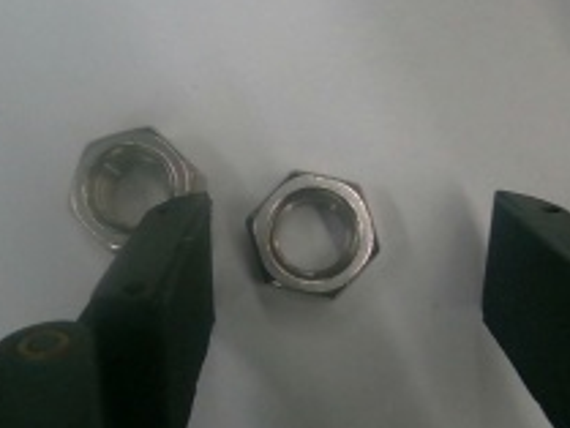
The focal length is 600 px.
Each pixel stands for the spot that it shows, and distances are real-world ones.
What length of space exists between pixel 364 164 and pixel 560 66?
4.4cm

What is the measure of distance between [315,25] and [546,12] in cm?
4.7

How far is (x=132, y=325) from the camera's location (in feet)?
0.21

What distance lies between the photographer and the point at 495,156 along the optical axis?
115 millimetres

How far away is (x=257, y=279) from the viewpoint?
11.2cm

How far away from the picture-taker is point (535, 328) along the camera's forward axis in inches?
3.11

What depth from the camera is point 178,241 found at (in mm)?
77

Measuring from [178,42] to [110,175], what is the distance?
30 millimetres

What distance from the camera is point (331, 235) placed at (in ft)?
0.37

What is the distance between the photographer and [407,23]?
0.386 ft

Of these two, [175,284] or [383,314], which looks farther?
[383,314]

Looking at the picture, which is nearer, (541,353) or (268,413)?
(541,353)

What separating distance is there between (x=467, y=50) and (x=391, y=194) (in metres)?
0.03

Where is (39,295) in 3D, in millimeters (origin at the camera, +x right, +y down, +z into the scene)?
(-46, 15, 112)

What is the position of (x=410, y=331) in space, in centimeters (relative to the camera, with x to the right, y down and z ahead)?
(2.4, 2.2, 11.1)

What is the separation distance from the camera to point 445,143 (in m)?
0.12

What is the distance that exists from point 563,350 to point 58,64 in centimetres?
10.2

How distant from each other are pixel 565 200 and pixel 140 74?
0.284ft

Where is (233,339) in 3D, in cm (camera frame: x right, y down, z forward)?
(-1.0, 2.3, 11.1)

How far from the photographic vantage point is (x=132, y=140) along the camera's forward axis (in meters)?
0.10
